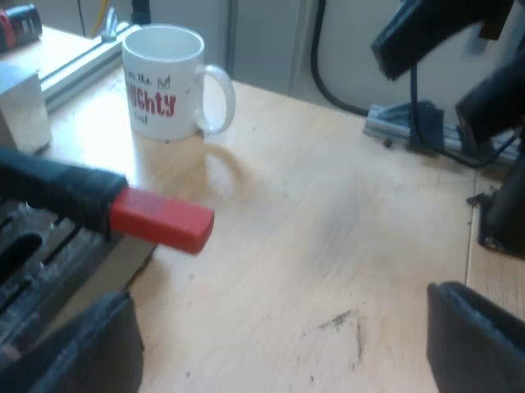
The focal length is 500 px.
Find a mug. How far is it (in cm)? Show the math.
Position in the image: (166, 82)
Endpoints: (172, 25), (185, 136)
Size in the image = √((185 − 172)² + (136 − 25)²) = 112 px
Physical size ≈ 11.9 cm
Distance from the camera = focal length × physical size ÷ size in the image = 500 × 11.9 ÷ 112 = 53.1 cm
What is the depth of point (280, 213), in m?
0.468
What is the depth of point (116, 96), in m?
0.588
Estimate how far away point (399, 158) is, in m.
0.560
